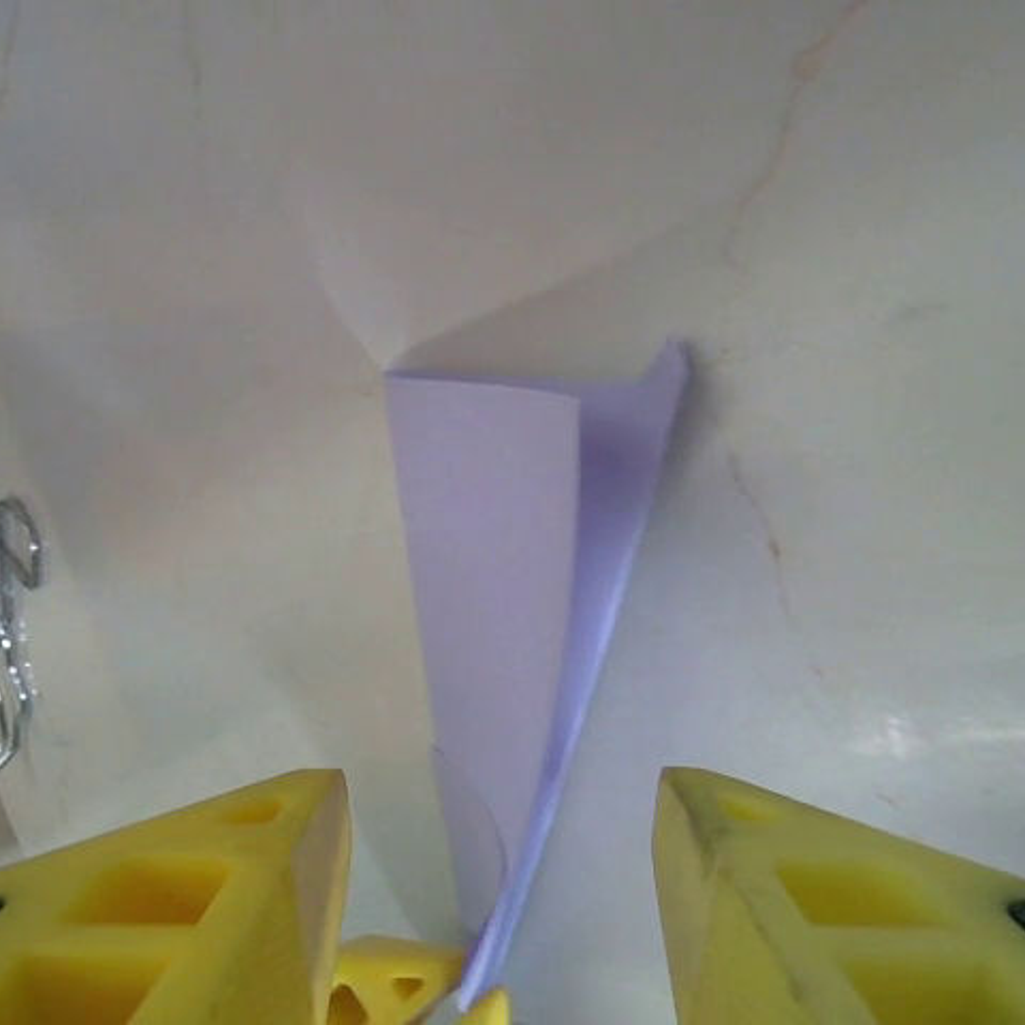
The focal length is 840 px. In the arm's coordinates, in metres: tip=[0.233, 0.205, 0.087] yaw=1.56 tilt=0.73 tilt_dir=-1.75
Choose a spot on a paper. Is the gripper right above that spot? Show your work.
Paper: at (526, 479)
Spot straight below the gripper: (787, 593)
Gap right in the image ≈ -0.059 m
Gap up in the image ≈ 0.008 m
Image right, in the arm's axes = (cos(yaw), sin(yaw)) = (cos(1.56), sin(1.56)) = (0.011, 1.000)
Image up, in the arm's axes = (-sin(yaw), cos(yaw)) = (-1.000, 0.011)
Move = gap right × image right + gap up × image up = -0.059 × (0.011, 1.000) + 0.008 × (-1.000, 0.011) = (-0.009, -0.059) m
Target = tip + move = (0.233, 0.205) + (-0.009, -0.059) = (0.224, 0.146) m
Distance to move = √((-0.009)² + (-0.059)²) = 0.060 m
Lined up (within 0.02 m)? 0.060 ≥ 0.02, so no
